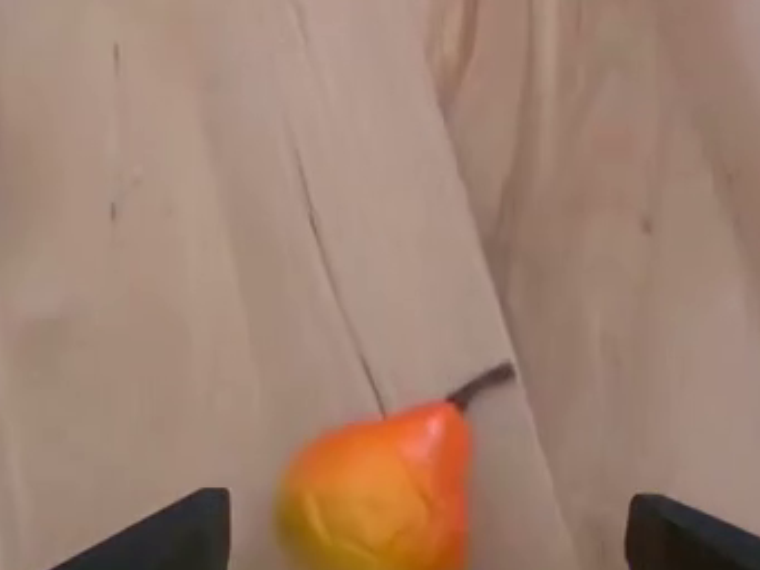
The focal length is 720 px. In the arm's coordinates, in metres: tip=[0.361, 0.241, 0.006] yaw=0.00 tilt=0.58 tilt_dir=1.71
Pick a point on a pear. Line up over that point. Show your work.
Pear: at (380, 517)
Spot straight below the gripper: (441, 515)
Gap right in the image ≈ -0.008 m
Gap up in the image ≈ -0.001 m
Image right, in the arm's axes = (cos(yaw), sin(yaw)) = (cos(0.00), sin(0.00)) = (1.000, 0.000)
Image up, in the arm's axes = (-sin(yaw), cos(yaw)) = (0.000, 1.000)
Move = gap right × image right + gap up × image up = -0.008 × (1.000, 0.000) + (-0.001) × (0.000, 1.000) = (-0.008, -0.001) m
Goal = tip + move = (0.361, 0.241) + (-0.008, -0.001) = (0.353, 0.240) m
Length of the move = √((-0.008)² + (-0.001)²) = 0.008 m
Lined up before the move (within 0.02 m)? 0.008 < 0.02, so yes
